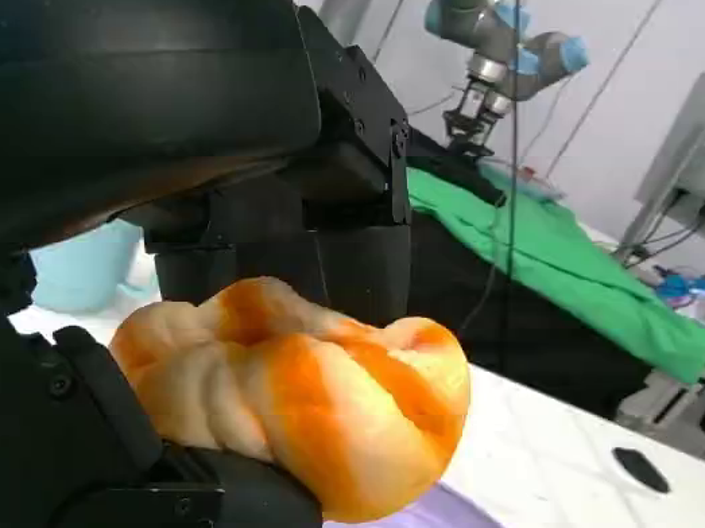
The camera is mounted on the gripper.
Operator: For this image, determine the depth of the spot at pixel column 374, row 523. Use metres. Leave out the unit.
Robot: 0.30
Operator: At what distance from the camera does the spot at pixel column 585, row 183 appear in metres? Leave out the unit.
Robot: 2.00
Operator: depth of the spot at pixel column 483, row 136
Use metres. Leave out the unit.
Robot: 1.24
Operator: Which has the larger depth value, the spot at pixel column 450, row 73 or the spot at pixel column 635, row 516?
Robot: spot at pixel column 450, row 73
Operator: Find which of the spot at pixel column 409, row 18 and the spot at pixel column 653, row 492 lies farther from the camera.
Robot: spot at pixel column 409, row 18
